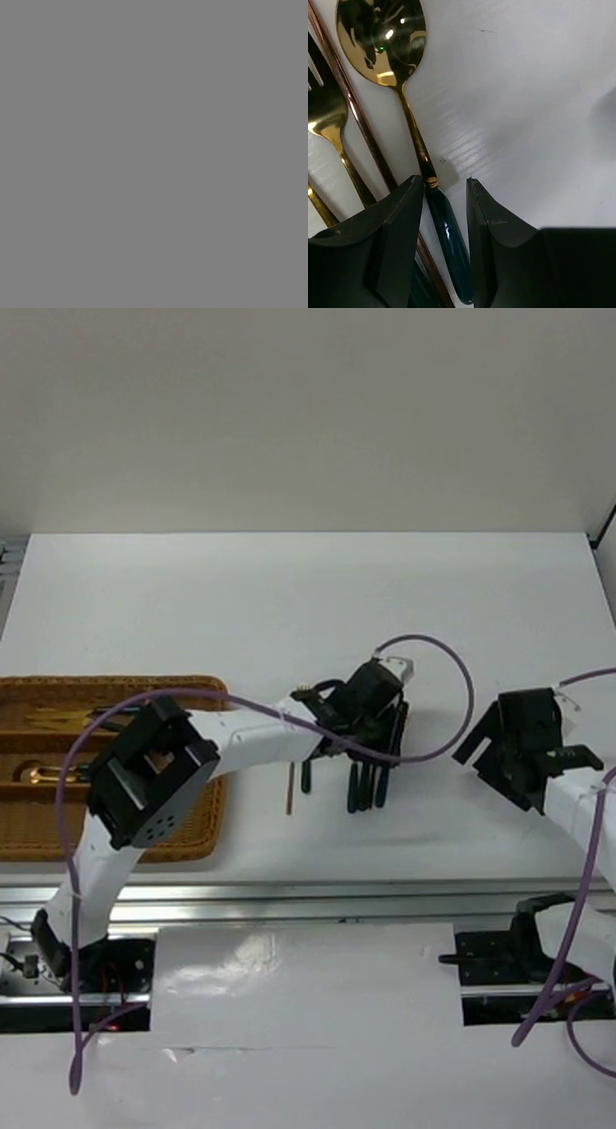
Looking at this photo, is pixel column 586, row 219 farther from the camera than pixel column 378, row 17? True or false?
True
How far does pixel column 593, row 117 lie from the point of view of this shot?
18.6 centimetres
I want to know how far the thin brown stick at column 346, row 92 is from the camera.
12.6 centimetres
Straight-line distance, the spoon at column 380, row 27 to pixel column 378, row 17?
0.4 centimetres
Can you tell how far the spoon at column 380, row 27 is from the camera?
12.2 centimetres
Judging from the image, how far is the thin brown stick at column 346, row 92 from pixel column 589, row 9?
14.5 centimetres
